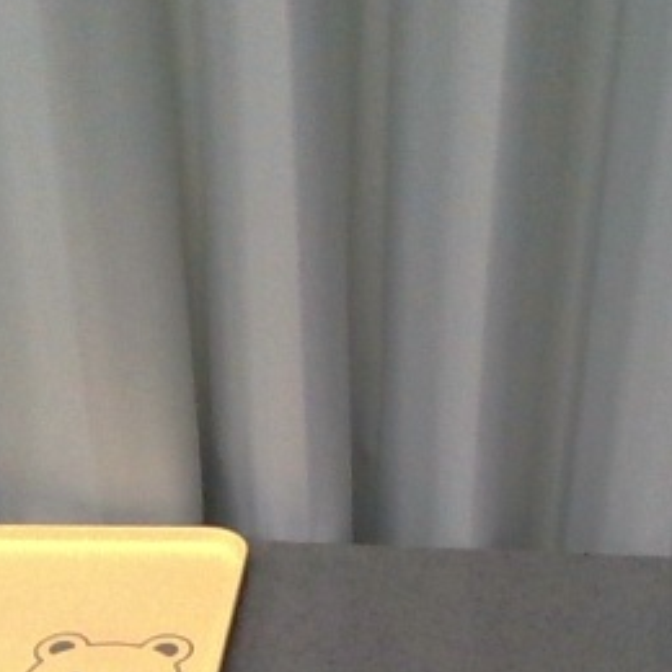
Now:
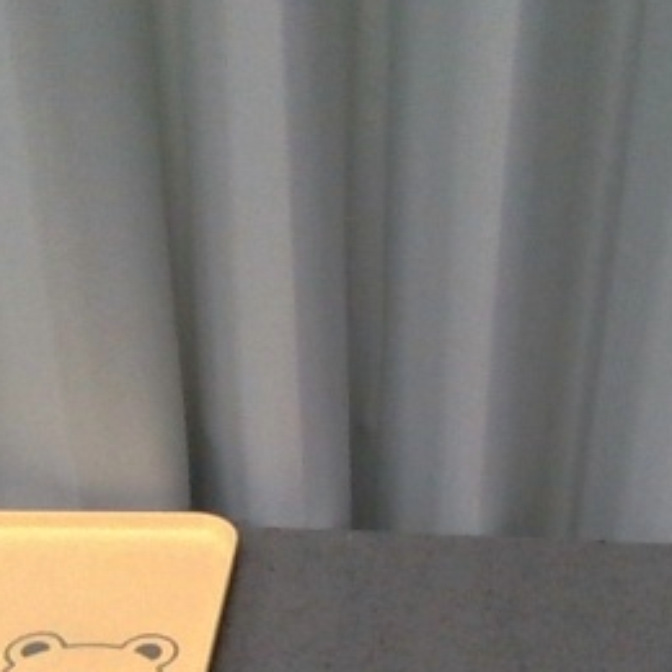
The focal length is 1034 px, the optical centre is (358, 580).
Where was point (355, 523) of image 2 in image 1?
[356, 537]
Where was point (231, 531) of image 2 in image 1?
[241, 543]
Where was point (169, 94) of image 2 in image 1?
[188, 144]
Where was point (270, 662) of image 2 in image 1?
[277, 659]
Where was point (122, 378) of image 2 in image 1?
[142, 401]
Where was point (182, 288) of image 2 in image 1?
[197, 319]
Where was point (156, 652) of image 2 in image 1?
[173, 650]
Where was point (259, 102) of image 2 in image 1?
[270, 151]
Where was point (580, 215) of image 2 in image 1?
[562, 253]
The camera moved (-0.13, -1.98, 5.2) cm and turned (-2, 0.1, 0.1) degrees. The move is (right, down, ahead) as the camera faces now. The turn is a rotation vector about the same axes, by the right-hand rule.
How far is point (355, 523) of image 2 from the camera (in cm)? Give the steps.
Match in image 1: (356, 537)
Lens distortion: small
Corrected for the turn = (356, 537) rotated by (2, -0.1, -0.1) degrees = (354, 501)
Parallax in y = 501 − 523 = -22 px
Pixels from centre = 501 − 580 = -79 px
Depth = (focal length × move down − pixels from centre × move ahead) / parallax = (1034 × (-1.98) − (-79) × 5.2) / (-22) = (-2047.32 − (-410.8)) / (-22) = -1636.52 / (-22) = 74.4 cm
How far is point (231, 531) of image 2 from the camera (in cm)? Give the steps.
Match in image 1: (241, 543)
Lens distortion: small
Corrected for the turn = (241, 543) rotated by (2, -0.1, -0.1) degrees = (239, 507)
Parallax in y = 507 − 531 = -24 px
Pixels from centre = 507 − 580 = -73 px
Depth = (focal length × move down − pixels from centre × move ahead) / parallax = (1034 × (-1.98) − (-73) × 5.2) / (-24) = (-2047.32 − (-379.6)) / (-24) = -1667.72 / (-24) = 69.5 cm
